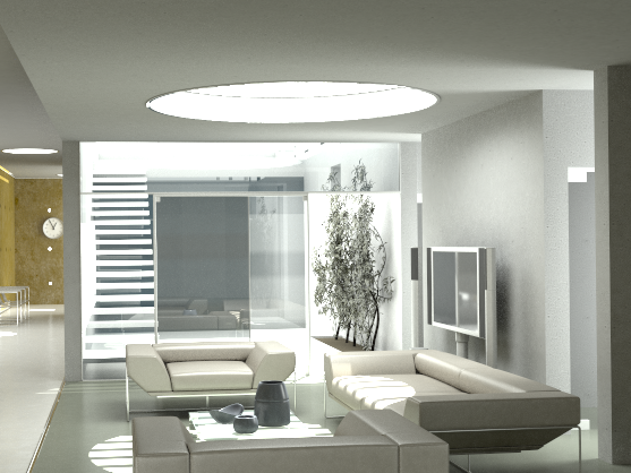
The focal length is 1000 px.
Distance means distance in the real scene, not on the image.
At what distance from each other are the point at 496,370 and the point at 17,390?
5.40 meters

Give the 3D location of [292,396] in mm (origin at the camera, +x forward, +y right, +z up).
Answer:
(9957, -228, -1589)

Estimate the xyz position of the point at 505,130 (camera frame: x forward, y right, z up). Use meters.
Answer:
(8.71, 1.62, 0.90)

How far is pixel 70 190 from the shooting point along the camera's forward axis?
11131mm

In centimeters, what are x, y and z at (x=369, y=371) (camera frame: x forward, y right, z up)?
(846, 45, -113)

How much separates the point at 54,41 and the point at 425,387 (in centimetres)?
377

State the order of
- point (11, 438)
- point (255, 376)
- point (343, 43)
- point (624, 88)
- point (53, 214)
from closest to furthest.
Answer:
point (343, 43) < point (624, 88) < point (11, 438) < point (255, 376) < point (53, 214)

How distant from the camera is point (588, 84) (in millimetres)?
7759

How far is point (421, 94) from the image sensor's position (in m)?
8.92

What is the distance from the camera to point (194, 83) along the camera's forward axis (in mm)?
7292

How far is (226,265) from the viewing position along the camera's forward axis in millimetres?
11426

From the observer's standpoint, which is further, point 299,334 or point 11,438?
point 299,334

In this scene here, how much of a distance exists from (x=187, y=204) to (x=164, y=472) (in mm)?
7019

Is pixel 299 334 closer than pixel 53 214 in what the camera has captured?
Yes

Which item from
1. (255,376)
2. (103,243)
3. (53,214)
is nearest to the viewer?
(255,376)

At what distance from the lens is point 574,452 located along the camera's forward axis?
7340 mm

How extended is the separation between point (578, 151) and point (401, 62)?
208cm

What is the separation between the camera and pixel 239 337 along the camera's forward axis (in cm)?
1145

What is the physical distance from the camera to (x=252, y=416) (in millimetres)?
7040

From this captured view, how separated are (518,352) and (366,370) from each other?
49.9 inches

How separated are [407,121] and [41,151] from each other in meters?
10.9

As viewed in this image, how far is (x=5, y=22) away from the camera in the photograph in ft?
17.0
